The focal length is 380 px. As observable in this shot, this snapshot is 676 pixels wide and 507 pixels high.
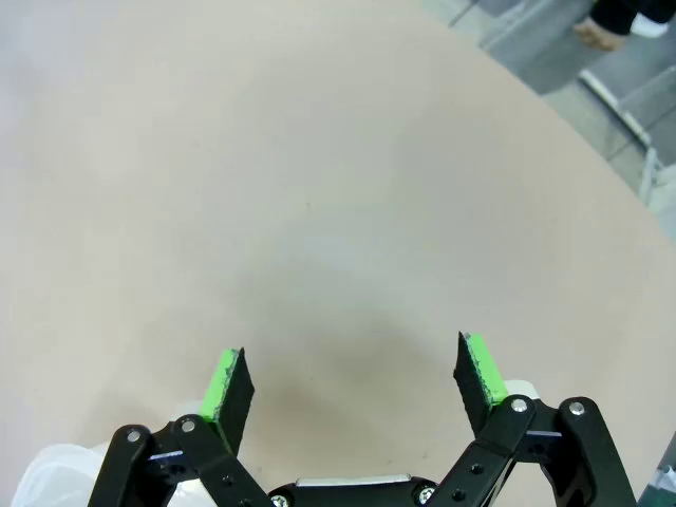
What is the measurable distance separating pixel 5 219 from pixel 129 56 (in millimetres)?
164

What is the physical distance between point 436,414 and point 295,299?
12.6 centimetres

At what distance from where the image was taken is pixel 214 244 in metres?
0.24

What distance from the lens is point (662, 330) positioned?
0.928 feet

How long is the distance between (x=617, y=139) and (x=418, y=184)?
5.107ft

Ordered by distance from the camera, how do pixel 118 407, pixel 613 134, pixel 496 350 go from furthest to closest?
pixel 613 134
pixel 496 350
pixel 118 407

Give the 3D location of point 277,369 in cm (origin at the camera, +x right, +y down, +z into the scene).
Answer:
(-3.9, 6.8, 23.7)

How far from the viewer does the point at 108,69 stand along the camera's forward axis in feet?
0.80

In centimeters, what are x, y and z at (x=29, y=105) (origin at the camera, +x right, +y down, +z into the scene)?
(-26.3, -13.4, 23.1)

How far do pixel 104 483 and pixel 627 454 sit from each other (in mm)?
415

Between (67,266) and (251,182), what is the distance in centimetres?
14.7

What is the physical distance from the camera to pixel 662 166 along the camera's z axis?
49.59 inches

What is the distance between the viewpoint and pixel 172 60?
25.0 centimetres

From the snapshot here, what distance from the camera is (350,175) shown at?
0.841 ft

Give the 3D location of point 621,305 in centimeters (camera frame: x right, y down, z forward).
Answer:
(25.3, 3.9, 27.7)

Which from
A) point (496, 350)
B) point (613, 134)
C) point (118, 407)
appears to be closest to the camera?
point (118, 407)

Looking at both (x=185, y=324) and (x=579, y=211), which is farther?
(x=579, y=211)

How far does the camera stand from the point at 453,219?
10.34 inches

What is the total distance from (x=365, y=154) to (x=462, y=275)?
0.11 m

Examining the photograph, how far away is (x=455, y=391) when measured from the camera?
250mm

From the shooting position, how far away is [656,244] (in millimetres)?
291

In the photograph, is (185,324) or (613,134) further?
(613,134)
